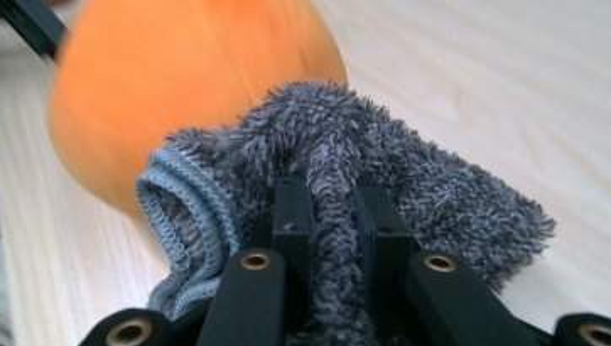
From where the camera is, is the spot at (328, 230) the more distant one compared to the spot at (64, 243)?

No.

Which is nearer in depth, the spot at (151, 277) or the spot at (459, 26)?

The spot at (151, 277).

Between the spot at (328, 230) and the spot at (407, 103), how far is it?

14.8 centimeters.

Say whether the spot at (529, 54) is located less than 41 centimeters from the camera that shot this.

Yes.

